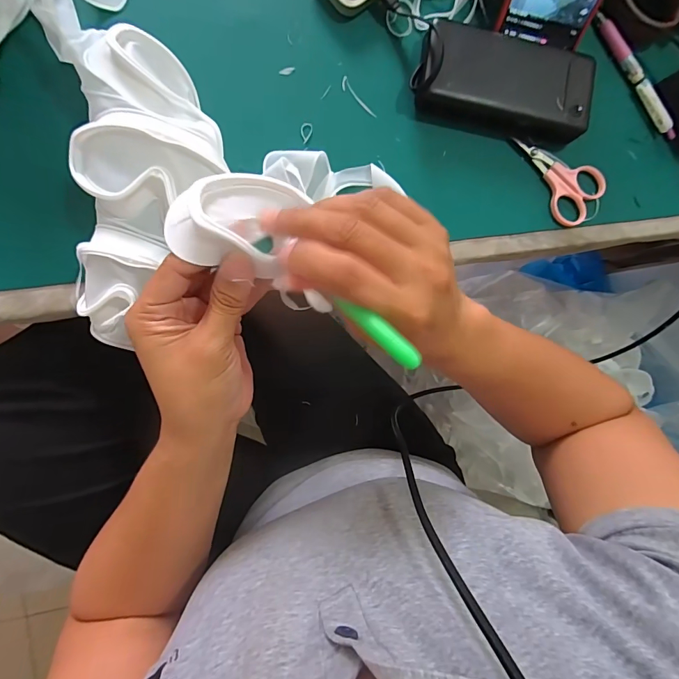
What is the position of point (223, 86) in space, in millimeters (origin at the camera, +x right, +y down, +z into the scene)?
(-96, -209, 316)

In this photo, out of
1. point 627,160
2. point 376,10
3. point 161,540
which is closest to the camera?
point 161,540

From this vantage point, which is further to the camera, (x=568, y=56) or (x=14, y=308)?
(x=568, y=56)

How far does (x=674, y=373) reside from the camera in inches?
28.98

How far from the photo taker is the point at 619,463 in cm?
29.1

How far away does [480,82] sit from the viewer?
33.0 centimetres

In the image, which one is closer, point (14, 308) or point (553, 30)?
point (14, 308)

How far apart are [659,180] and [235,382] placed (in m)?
0.444

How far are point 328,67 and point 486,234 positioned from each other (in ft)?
0.667

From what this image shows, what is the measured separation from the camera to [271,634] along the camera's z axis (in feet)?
0.709

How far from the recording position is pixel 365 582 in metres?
0.232

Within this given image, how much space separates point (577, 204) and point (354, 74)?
23.6 centimetres

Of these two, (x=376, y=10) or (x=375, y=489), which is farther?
(x=376, y=10)

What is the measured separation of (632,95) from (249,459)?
567 millimetres

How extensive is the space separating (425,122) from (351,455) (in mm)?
350

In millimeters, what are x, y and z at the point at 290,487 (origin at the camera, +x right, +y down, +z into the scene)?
(-52, 156, 418)

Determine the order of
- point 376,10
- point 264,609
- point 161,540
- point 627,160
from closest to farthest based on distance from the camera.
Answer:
point 264,609 → point 161,540 → point 376,10 → point 627,160

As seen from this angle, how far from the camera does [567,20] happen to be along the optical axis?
33.7 cm

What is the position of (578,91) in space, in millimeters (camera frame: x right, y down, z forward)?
(210, -218, 342)

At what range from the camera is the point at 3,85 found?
11.57 inches

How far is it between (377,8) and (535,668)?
468mm

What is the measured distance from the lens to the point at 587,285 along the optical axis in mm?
966

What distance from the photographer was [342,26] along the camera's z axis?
1.104 feet
